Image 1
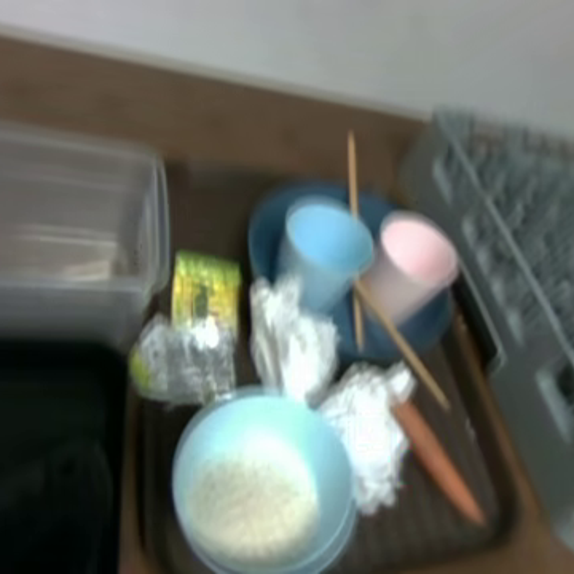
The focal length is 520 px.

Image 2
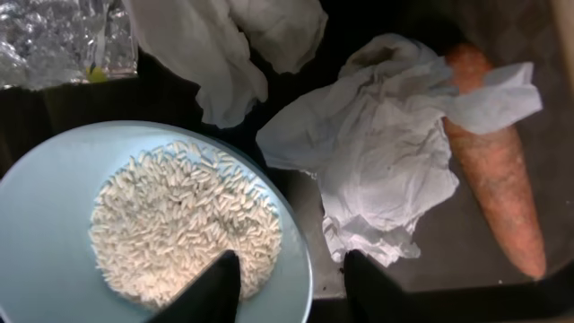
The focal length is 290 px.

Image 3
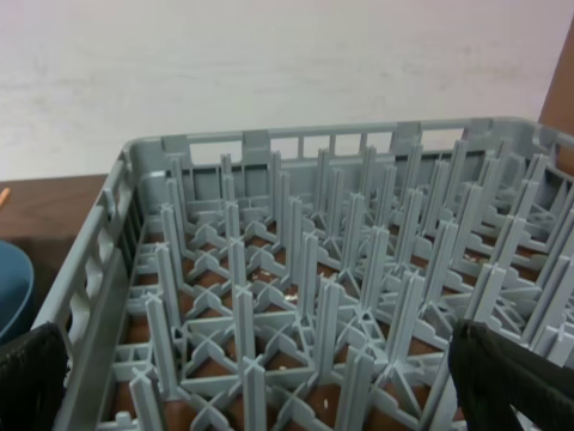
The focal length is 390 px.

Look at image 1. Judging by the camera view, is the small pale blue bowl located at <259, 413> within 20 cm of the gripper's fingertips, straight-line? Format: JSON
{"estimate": false}
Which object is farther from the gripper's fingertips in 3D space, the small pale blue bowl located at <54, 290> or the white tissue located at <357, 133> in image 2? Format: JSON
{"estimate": "small pale blue bowl"}
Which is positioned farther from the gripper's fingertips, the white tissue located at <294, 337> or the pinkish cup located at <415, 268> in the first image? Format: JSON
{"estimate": "pinkish cup"}
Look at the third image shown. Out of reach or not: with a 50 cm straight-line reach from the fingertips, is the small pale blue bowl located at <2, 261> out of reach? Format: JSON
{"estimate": false}
